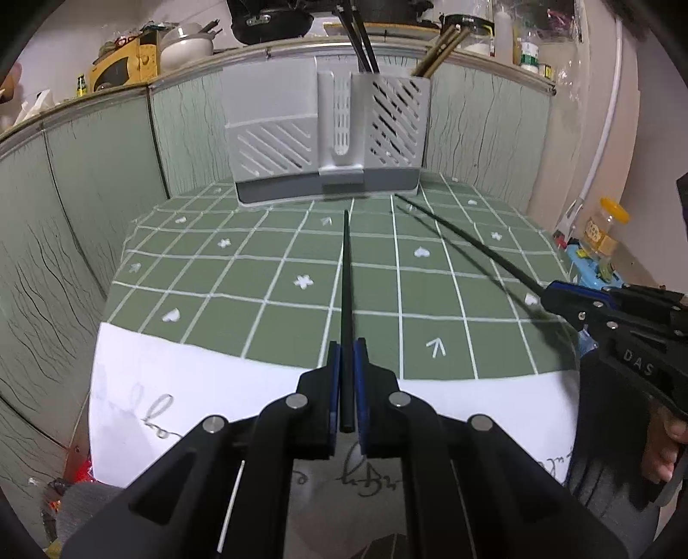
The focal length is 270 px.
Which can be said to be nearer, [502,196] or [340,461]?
[340,461]

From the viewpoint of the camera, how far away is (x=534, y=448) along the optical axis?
0.328 ft

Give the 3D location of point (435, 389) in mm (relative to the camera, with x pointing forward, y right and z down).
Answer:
(139, 53, 60)

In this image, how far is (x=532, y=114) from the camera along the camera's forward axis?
0.55 metres

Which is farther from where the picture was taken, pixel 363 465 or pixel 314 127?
pixel 314 127

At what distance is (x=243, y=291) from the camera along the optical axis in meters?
0.20

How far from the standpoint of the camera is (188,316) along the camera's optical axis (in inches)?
6.98

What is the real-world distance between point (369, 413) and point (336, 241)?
0.19 metres

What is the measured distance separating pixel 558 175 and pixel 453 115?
1.302ft

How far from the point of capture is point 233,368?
147 millimetres

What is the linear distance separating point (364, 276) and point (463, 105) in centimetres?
71.3

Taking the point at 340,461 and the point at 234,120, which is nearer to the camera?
the point at 340,461

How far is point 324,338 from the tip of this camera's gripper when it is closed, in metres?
0.04

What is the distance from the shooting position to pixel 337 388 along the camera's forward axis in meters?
0.09

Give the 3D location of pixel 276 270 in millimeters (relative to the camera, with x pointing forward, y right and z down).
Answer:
(217, -57, -13)

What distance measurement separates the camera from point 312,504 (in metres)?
0.09

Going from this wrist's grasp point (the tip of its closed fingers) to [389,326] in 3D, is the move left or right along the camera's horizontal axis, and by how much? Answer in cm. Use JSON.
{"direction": "right", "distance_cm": 3.1}

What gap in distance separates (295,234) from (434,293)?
0.14 metres

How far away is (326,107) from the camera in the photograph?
245 mm

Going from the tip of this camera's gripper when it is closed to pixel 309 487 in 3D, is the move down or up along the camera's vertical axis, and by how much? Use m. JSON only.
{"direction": "down", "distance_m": 0.061}

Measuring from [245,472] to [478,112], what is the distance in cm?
88.0

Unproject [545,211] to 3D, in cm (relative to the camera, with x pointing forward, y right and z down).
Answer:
(68.8, 69.0, -25.7)

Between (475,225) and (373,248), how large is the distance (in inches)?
5.58

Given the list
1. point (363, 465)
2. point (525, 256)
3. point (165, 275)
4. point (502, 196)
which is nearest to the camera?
point (363, 465)

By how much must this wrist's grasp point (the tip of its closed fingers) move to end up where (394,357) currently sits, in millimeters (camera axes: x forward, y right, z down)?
(27, 31, 9)

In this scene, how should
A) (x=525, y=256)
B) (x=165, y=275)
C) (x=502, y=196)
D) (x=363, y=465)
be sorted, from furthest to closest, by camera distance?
(x=502, y=196) > (x=525, y=256) > (x=165, y=275) > (x=363, y=465)

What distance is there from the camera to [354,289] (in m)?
0.20
